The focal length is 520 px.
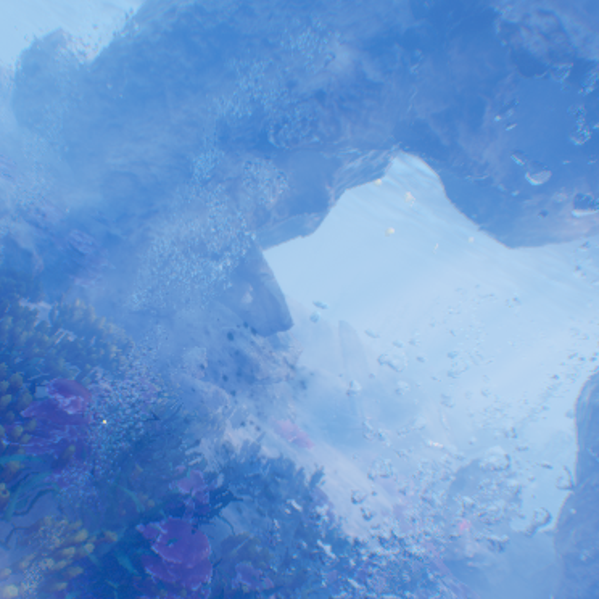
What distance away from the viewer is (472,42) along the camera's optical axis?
13.0m

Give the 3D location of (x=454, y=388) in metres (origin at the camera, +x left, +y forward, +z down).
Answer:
(-12.89, 46.01, 7.91)

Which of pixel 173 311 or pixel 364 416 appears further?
pixel 364 416

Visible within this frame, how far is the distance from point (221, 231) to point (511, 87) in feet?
26.0

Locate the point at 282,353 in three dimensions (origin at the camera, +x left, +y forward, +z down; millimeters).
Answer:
(670, 17681, 1908)

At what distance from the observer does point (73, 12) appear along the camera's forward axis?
39454 millimetres

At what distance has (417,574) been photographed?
12930mm

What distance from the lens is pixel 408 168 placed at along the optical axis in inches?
1218

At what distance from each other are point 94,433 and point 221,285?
9.98 m

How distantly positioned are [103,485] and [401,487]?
728 inches

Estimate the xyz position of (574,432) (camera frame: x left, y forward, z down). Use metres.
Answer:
(-8.39, 17.21, 4.27)

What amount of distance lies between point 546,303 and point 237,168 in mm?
41292

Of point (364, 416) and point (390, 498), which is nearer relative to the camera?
point (390, 498)

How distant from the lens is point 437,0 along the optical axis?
1302cm

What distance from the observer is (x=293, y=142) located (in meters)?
14.5

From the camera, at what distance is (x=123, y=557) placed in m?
6.14

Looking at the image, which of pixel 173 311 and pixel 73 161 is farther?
pixel 73 161

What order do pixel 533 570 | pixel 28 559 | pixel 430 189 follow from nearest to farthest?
1. pixel 28 559
2. pixel 533 570
3. pixel 430 189

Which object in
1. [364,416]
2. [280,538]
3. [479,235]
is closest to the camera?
[280,538]

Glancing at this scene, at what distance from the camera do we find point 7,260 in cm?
1294

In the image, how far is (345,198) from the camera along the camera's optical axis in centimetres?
5539

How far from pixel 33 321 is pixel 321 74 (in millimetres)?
9370

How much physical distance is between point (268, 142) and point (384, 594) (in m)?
12.1
